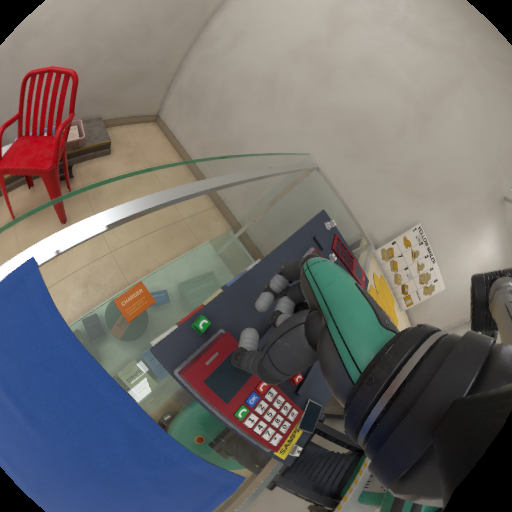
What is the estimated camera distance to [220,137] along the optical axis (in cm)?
122.7

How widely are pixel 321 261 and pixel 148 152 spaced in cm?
175.2

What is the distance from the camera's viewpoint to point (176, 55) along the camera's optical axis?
0.928m

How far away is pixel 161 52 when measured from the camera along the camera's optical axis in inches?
32.34

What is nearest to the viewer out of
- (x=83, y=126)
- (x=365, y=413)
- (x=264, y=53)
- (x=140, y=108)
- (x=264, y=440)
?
(x=365, y=413)

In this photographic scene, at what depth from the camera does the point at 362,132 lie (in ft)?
2.466

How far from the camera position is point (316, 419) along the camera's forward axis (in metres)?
0.204

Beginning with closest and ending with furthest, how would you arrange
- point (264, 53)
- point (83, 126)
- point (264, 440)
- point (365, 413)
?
1. point (365, 413)
2. point (264, 440)
3. point (264, 53)
4. point (83, 126)

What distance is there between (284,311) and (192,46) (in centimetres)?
198.1

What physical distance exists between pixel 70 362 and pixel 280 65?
1386 millimetres

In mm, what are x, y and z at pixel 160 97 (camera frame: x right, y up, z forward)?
(-875, 1452, 1273)

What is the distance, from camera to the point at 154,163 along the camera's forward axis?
1.331 m

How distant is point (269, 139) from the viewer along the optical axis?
1050mm

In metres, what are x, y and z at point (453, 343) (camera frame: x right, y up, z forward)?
(0.064, -0.028, 0.037)

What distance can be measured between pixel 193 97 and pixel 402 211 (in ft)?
5.396

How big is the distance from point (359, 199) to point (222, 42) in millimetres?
1444

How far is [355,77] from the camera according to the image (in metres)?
0.613

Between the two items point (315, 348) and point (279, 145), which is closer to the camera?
point (315, 348)

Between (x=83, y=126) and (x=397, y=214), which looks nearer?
(x=397, y=214)

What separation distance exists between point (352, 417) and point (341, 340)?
0.106 feet

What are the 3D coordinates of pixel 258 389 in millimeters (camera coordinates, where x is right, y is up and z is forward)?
(3, -134, 169)

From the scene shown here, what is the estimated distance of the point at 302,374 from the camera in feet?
0.760

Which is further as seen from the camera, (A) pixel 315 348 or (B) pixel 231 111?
(B) pixel 231 111
